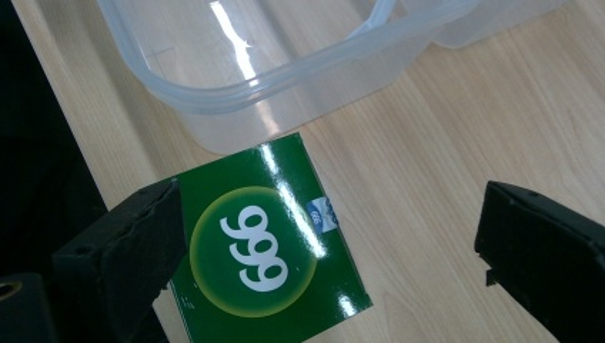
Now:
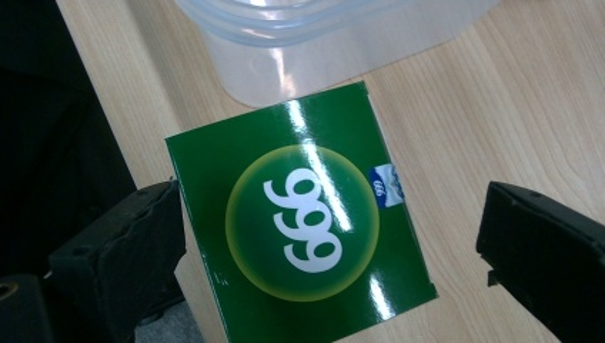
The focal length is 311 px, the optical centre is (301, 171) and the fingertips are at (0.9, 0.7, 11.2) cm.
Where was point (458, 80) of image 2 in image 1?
[398, 119]
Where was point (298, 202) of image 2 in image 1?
[249, 233]
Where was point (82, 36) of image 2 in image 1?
[68, 103]
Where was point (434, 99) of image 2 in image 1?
[378, 136]
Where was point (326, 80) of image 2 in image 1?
[282, 127]
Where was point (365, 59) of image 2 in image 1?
[316, 107]
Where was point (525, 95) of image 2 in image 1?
[457, 127]
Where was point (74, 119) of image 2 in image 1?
[60, 174]
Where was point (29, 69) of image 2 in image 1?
[19, 133]
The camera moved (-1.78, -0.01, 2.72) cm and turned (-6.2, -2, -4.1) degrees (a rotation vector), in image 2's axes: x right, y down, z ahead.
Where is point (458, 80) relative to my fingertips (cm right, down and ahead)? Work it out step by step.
Same point in image 1: (398, 119)
Lens distortion: small
Without the rotation = (398, 119) rotated by (6.2, 2, 4.1) degrees = (417, 91)
Disparity in x = 417 - 458 = -41 px
Pixels from centre = 417 - 301 = 116 px
Depth = (focal length * move right - pixels from centre * move ahead) / disparity = (311 * (-1.78) - 116 * 2.72) / (-41) = (-553.58 - 315.52) / (-41) = -869.1 / (-41) = 21.2 cm
Right of the camera = (x - centre x) * depth / focal length = (458 - 301) * 21.2 / 311 = 10.7 cm
Down from the camera = (y - centre y) * depth / focal length = (80 - 171) * 21.2 / 311 = -6.2 cm
From the fingertips = (right, down, depth) - fingertips = (10.7, -6.2, 21.2) - (0.9, 0.7, 11.2) = (9.8, -6.9, 10.0) cm
Would the fingertips close on that exact spot? no
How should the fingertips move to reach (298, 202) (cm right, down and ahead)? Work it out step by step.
Same point in image 1: (249, 233)
Lens distortion: small
Without the rotation = (249, 233) rotated by (6.2, 2, 4.1) degrees = (258, 195)
Disparity in x = 258 - 298 = -40 px
Pixels from centre = 258 - 301 = -43 px
Depth = (focal length * move right - pixels from centre * move ahead) / disparity = (311 * (-1.78) - (-43) * 2.72) / (-40) = (-553.58 - (-116.96)) / (-40) = -436.62 / (-40) = 10.9 cm
Right of the camera = (x - centre x) * depth / focal length = (298 - 301) * 10.9 / 311 = -0.1 cm
Down from the camera = (y - centre y) * depth / focal length = (202 - 171) * 10.9 / 311 = 1.1 cm
From the fingertips = (right, down, depth) - fingertips = (-0.1, 1.1, 10.9) - (0.9, 0.7, 11.2) = (-1.0, 0.4, -0.3) cm
Would the fingertips close on that exact spot? yes
